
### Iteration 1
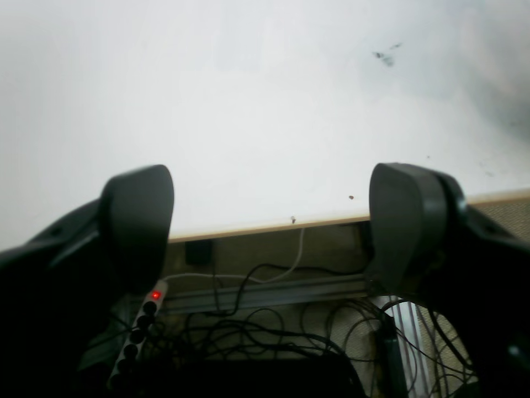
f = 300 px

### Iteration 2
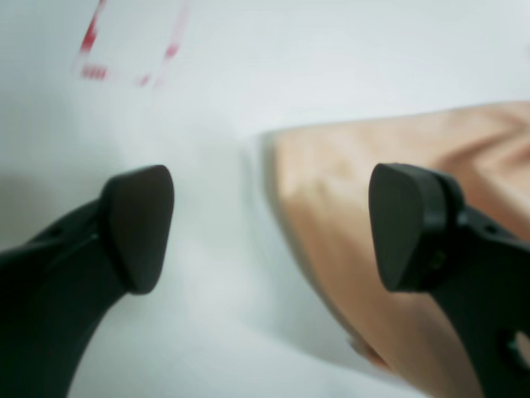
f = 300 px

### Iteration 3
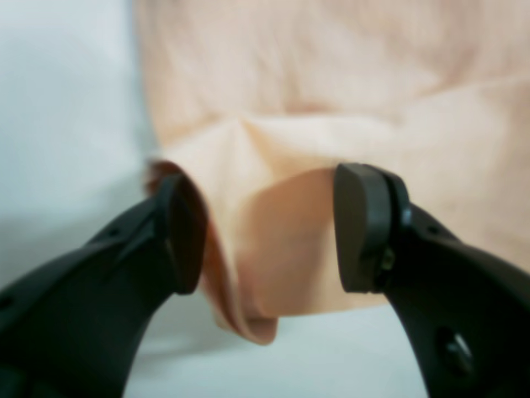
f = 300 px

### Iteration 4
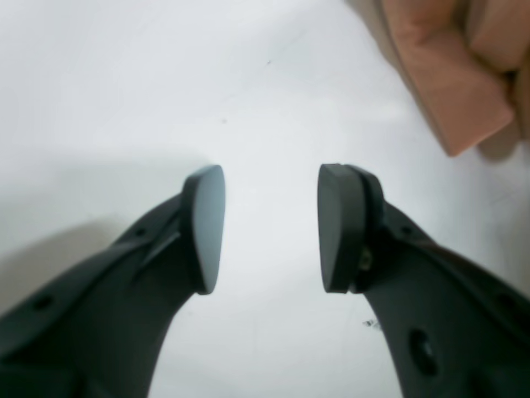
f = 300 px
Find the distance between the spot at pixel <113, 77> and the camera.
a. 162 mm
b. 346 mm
a
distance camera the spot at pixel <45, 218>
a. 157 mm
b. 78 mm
a
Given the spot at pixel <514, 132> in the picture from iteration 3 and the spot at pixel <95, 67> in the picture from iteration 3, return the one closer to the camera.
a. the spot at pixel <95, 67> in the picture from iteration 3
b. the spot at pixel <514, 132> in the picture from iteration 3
b
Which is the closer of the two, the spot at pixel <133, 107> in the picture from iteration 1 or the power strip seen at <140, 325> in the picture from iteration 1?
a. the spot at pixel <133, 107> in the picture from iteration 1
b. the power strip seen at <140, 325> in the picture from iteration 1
a
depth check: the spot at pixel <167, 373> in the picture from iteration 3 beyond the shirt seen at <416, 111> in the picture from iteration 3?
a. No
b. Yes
b
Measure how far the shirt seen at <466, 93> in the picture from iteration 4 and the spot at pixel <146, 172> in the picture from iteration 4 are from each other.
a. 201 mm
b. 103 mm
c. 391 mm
a
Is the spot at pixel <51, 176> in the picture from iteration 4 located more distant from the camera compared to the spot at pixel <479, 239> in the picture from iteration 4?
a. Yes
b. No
b
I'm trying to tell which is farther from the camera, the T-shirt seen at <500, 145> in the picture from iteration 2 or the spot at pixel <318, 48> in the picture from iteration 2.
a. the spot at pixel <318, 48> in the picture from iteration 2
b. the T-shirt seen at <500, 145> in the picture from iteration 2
a
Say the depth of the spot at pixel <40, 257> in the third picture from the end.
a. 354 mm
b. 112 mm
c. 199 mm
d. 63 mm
d
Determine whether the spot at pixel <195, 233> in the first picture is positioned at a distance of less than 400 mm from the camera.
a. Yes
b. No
a
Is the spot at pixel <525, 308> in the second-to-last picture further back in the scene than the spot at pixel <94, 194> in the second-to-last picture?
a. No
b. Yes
a
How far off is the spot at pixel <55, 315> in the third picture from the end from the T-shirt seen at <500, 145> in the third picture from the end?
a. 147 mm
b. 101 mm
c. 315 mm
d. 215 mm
c
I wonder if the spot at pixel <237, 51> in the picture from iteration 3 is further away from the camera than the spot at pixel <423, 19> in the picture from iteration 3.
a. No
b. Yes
b
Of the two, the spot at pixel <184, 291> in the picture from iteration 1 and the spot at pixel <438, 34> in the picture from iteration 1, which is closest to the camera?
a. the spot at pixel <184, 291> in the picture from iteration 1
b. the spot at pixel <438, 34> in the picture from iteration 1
b
